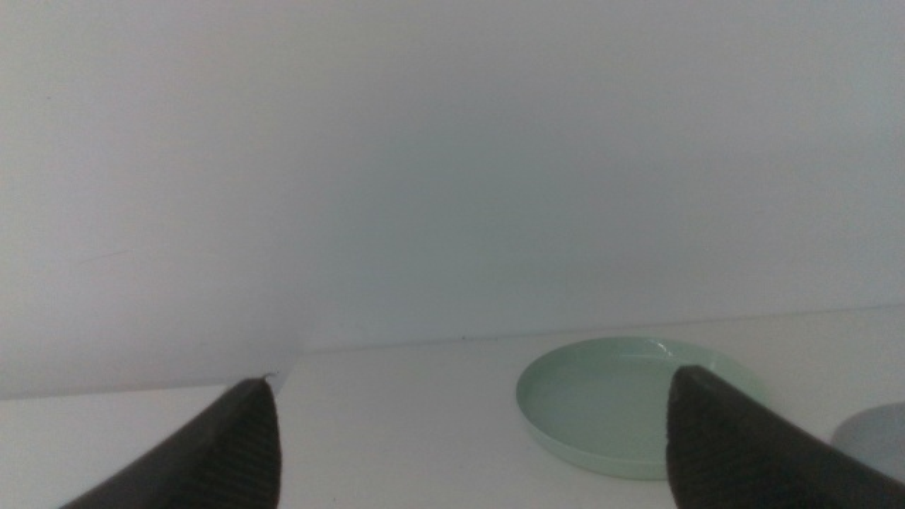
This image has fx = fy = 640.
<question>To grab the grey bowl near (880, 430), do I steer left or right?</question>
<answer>right</answer>
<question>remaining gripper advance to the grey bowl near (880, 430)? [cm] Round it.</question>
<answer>27 centimetres in the pointing direction.</answer>
